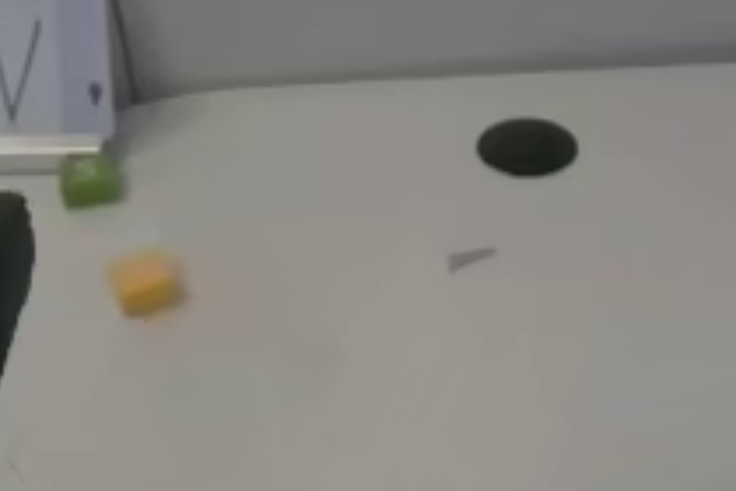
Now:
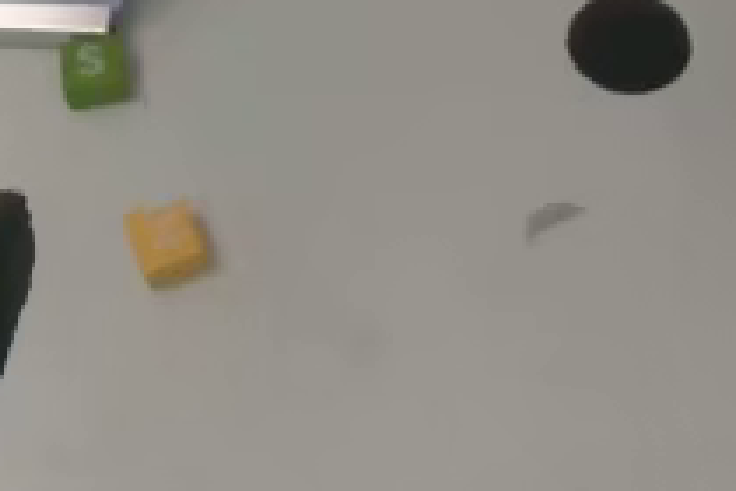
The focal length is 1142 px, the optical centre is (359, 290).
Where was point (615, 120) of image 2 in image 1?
[521, 196]
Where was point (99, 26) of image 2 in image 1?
[94, 147]
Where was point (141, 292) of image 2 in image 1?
[121, 320]
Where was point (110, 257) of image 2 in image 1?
[94, 301]
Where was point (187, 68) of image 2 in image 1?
[166, 180]
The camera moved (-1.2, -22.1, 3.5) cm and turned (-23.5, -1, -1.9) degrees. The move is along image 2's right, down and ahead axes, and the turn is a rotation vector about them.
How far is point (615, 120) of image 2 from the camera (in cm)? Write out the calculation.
Match in image 1: (521, 196)
Lens distortion: small
Corrected for the turn = (521, 196) rotated by (23.5, 1, 1.9) degrees = (576, -316)
Disparity in y = -316 − 120 = -436 px
Pixels from centre = -316 − 290 = -606 px
Depth = (focal length × move down − pixels from centre × move ahead) ÷ disparity = (1142 × (-22.1) − (-606) × 3.5) ÷ (-436) = (-25238.2 − (-2121)) ÷ (-436) = -23117.2 ÷ (-436) = 53.0 cm
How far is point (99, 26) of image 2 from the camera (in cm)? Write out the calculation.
Match in image 1: (94, 147)
Lens distortion: small
Corrected for the turn = (94, 147) rotated by (23.5, 1, 1.9) degrees = (90, -395)
Disparity in y = -395 − 26 = -421 px
Pixels from centre = -395 − 290 = -685 px
Depth = (focal length × move down − pixels from centre × move ahead) ÷ disparity = (1142 × (-22.1) − (-685) × 3.5) ÷ (-421) = (-25238.2 − (-2397.5)) ÷ (-421) = -22840.7 ÷ (-421) = 54.3 cm
